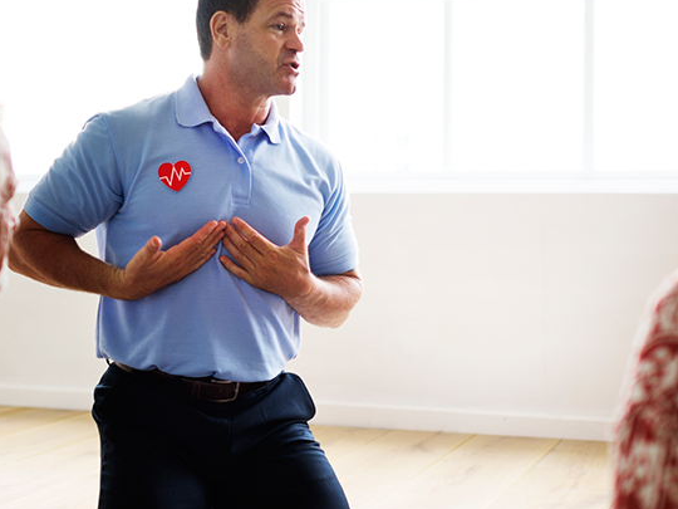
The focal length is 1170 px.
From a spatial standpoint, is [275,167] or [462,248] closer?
[275,167]

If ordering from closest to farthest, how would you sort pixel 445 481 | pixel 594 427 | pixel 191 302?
pixel 191 302, pixel 445 481, pixel 594 427

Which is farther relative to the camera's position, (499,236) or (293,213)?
(499,236)

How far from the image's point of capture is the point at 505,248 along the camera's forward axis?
4.60m

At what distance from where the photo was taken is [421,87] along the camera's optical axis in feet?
16.0

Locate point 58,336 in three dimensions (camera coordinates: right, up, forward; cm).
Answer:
(-124, -36, 525)

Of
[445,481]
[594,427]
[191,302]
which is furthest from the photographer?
[594,427]

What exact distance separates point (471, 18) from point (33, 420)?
2.47 meters

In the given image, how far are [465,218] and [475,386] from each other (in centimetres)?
67

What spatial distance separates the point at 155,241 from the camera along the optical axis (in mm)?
2537

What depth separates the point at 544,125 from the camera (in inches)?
185

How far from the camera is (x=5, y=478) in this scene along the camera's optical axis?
12.7 feet

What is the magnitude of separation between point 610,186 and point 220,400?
8.13 ft

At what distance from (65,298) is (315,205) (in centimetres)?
266

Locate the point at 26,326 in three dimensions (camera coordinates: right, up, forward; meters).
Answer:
(-1.39, -0.32, 5.29)

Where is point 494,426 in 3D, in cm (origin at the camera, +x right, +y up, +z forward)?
(61, -68, 463)

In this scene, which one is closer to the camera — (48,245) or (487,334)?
(48,245)

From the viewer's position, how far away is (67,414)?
16.9 feet

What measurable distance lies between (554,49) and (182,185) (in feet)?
7.99

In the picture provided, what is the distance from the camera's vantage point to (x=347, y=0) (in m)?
4.95

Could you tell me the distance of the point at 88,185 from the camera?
2.69 m

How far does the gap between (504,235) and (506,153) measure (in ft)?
1.23

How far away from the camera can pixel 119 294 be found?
2.55 meters
